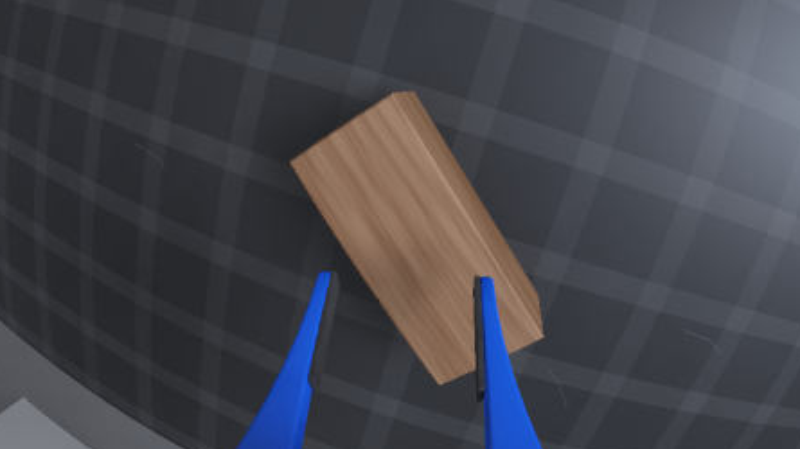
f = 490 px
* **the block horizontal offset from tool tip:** 0.2 centimeters right.
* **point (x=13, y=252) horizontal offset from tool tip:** 26.4 centimeters left.
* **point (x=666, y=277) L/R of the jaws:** Right.
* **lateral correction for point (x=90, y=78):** Left.
